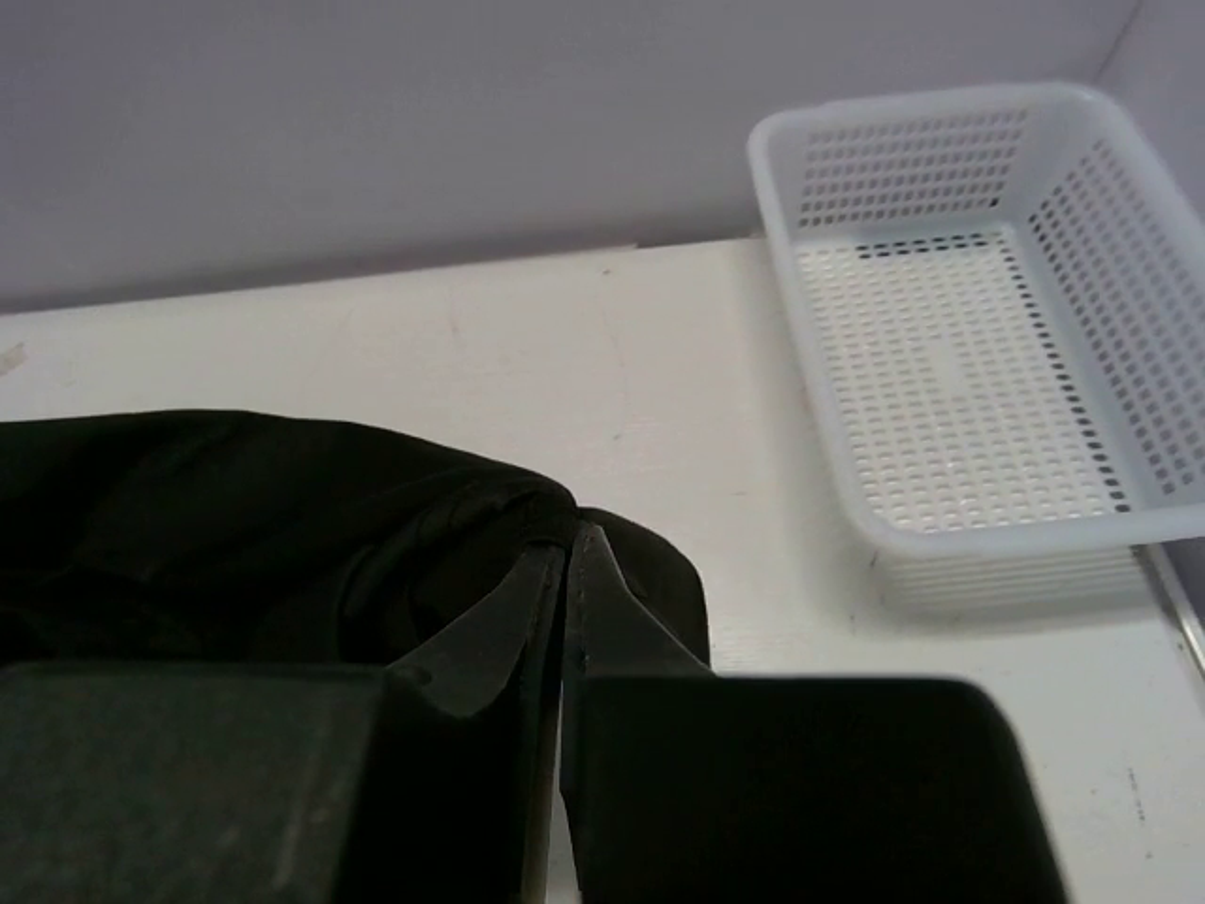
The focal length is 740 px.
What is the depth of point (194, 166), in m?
0.535
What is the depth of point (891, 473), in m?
0.505
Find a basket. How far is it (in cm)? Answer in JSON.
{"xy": [989, 249], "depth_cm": 59.3}
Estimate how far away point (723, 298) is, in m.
0.589
